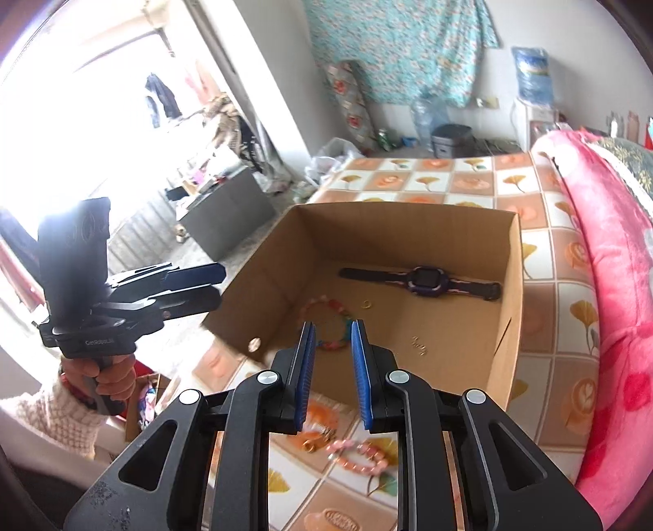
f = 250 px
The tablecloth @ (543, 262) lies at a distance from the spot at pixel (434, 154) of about 1.456 meters.
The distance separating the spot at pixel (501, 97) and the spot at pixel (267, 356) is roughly 2.012 meters.
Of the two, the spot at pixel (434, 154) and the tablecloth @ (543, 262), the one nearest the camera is the tablecloth @ (543, 262).
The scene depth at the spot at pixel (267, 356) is 0.348 meters.
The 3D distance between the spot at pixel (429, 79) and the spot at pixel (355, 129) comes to 0.694 meters.
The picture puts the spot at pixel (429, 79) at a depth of 1.316 meters.
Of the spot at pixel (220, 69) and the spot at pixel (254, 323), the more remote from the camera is the spot at pixel (220, 69).
